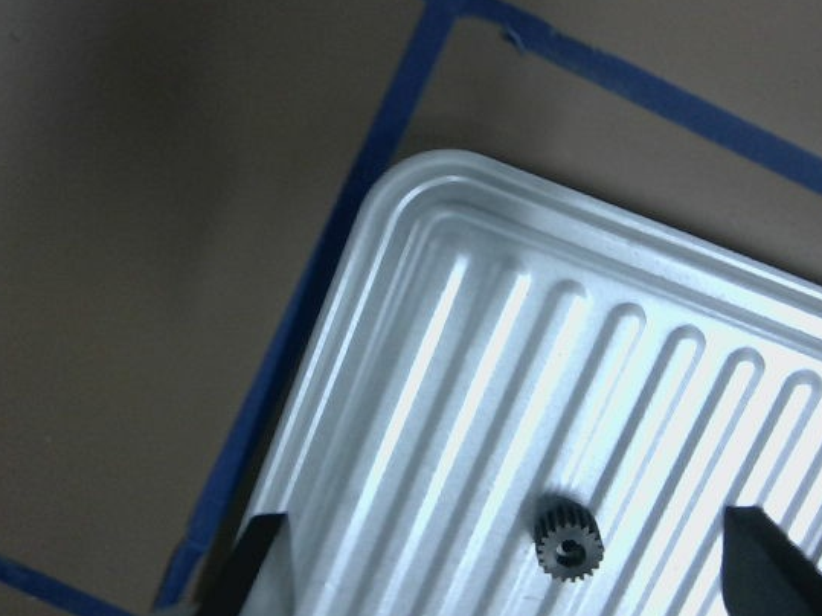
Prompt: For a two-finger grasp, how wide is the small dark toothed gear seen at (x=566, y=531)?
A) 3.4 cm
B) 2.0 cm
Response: B

